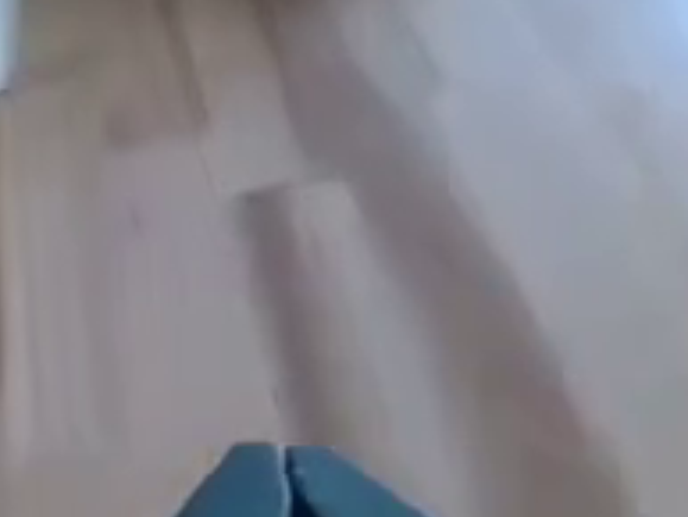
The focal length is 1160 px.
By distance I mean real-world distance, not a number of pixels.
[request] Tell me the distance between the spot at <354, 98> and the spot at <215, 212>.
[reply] 9 centimeters
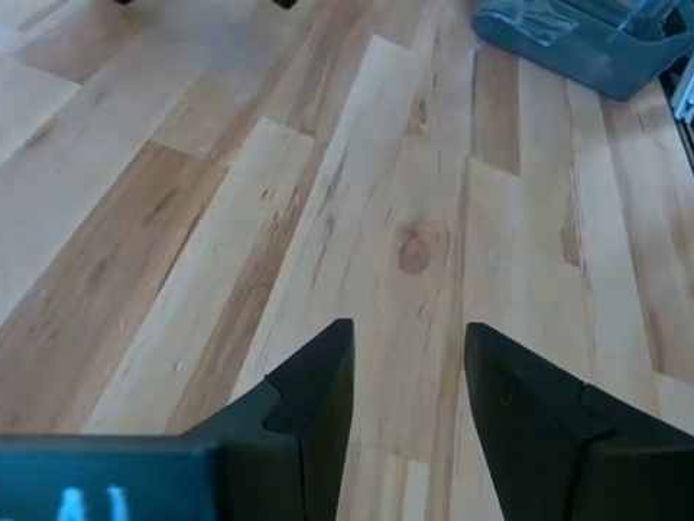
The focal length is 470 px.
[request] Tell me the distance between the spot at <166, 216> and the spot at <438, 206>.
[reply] 15 centimeters
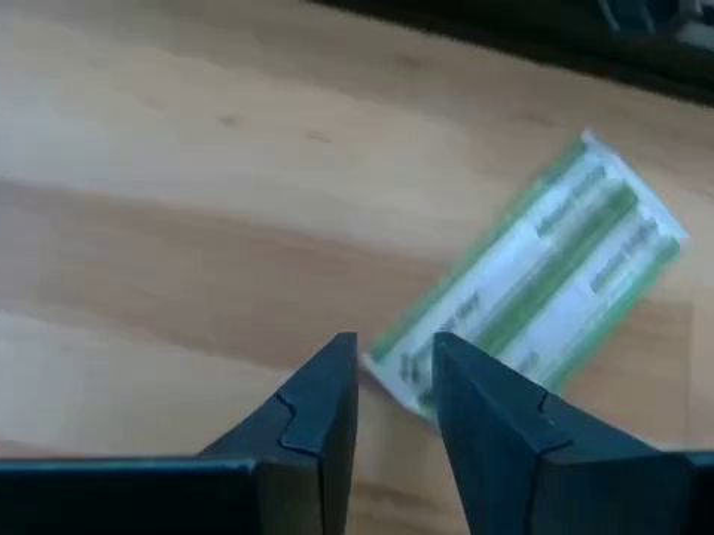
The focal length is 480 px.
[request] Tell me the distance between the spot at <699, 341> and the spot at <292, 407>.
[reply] 12 centimeters
